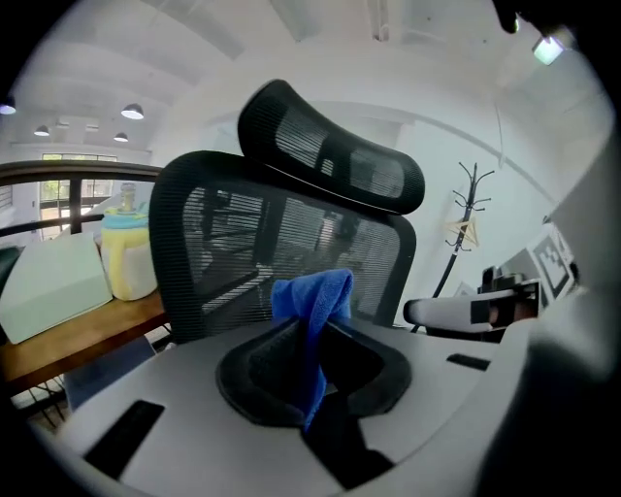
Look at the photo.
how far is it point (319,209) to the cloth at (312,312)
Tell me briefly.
The cloth at (312,312) lies at a distance from point (319,209) of about 17.4 cm.
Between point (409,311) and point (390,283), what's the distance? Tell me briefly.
The distance separating point (409,311) and point (390,283) is roughly 25.1 cm.
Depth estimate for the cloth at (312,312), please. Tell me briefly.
The cloth at (312,312) lies at roughly 9.2 cm from the camera.
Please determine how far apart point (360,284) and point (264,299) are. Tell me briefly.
In the real scene, point (360,284) and point (264,299) are separated by 20.0 cm, point to point.
